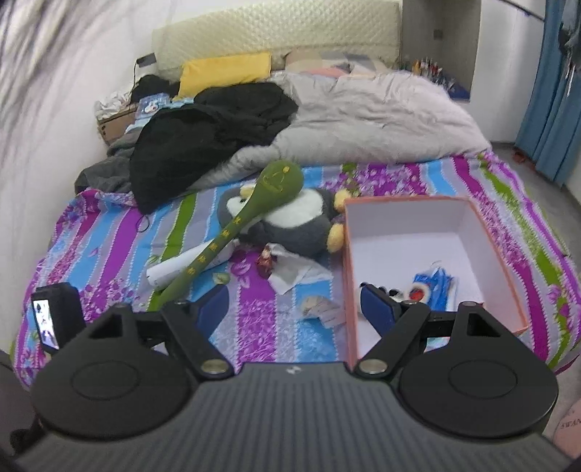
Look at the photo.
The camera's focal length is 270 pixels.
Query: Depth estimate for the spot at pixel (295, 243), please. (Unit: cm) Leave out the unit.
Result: 54.9
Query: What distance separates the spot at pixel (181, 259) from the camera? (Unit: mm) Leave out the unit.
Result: 572
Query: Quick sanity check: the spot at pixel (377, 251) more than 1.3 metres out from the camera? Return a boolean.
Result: False
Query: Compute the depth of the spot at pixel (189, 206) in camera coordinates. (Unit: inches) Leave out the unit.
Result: 29.8
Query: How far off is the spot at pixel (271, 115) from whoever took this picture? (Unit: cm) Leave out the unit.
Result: 95.0
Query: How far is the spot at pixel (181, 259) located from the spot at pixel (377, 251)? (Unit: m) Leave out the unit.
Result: 0.446
